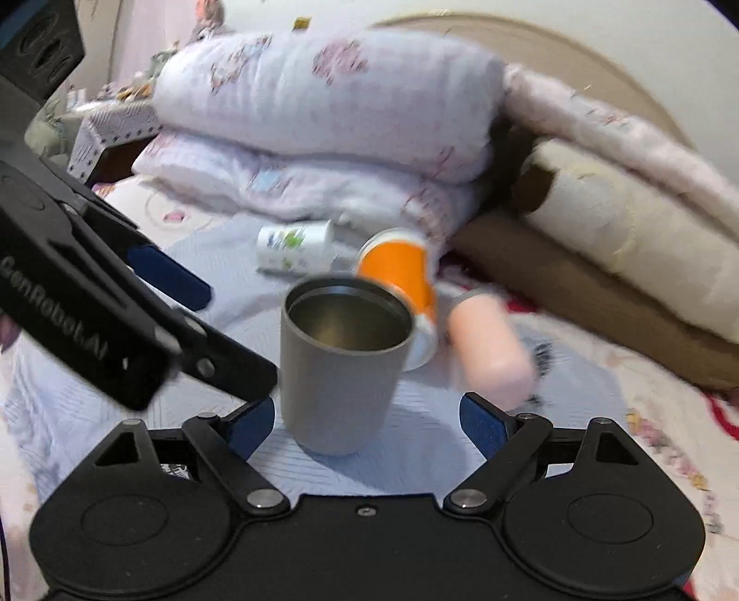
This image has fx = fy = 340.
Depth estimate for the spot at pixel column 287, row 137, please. I'd estimate 43.6 cm.
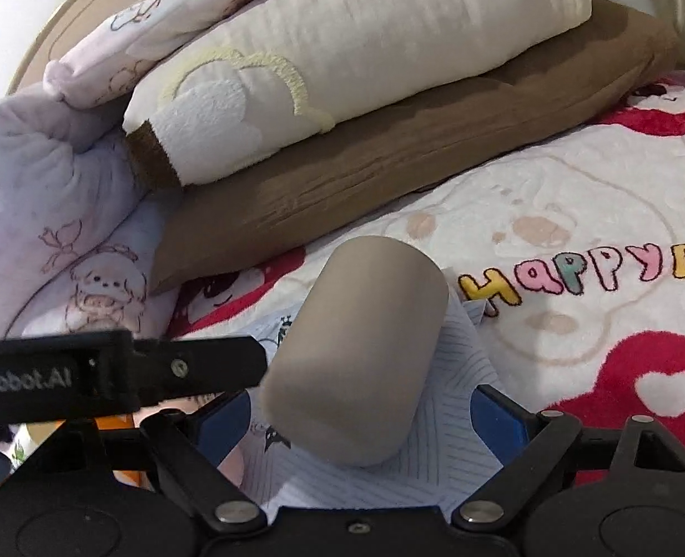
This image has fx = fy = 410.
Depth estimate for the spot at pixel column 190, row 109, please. I'd estimate 33.2 cm.
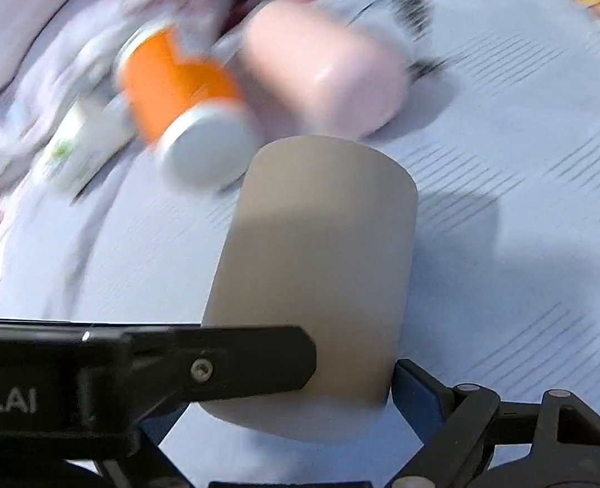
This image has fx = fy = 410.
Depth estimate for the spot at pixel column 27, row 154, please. I'd estimate 45.9 cm.
